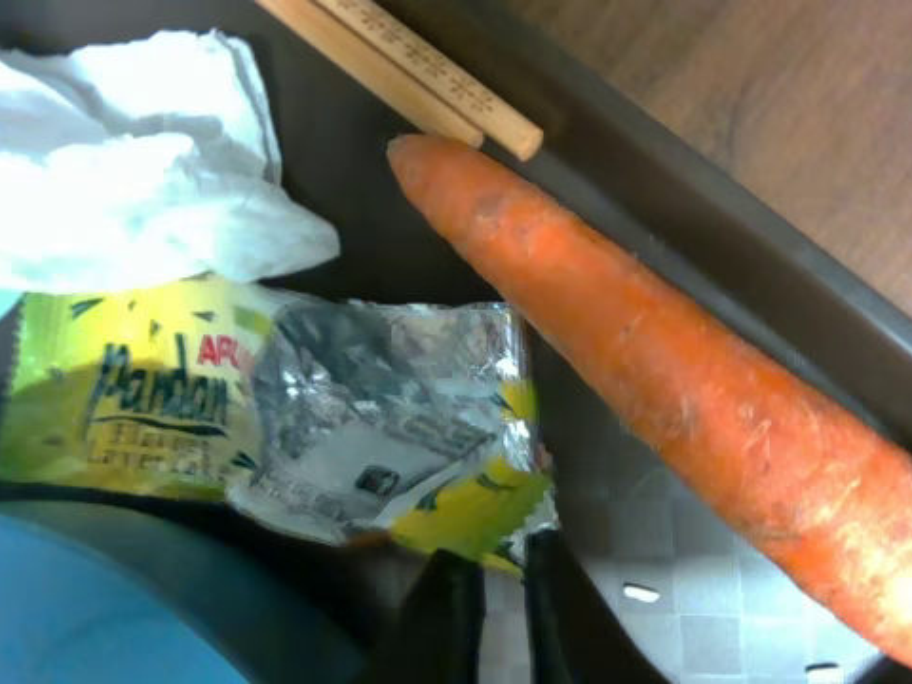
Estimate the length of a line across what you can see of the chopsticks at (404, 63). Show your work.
Real size ≈ 1.4 cm
Edge pixels: (380, 97), (422, 41)
Size in the image = √((422 − 380)² + (97 − 41)²) = 70 px
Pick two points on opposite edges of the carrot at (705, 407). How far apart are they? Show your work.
Real size ≈ 2.4 cm
Edge pixels: (666, 461), (751, 347)
Size in the image = √((751 − 666)² + (461 − 347)²) = 142 px
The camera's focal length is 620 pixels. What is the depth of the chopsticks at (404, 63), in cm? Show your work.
Distance from the camera = focal length × real size / size in the image = 620 × 1.4 / 70 = 12.4 cm
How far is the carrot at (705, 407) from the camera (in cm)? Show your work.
Distance from the camera = focal length × real size / size in the image = 620 × 2.4 / 142 = 10.5 cm
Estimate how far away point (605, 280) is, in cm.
10.4
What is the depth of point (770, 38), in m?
0.118
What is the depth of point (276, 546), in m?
0.147
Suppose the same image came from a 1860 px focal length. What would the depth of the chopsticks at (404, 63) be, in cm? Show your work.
Distance from the camera = focal length × real size / size in the image = 1860 × 1.4 / 70 = 37.2 cm
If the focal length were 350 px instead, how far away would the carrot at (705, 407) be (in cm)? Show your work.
Distance from the camera = focal length × real size / size in the image = 350 × 2.4 / 142 = 5.9 cm
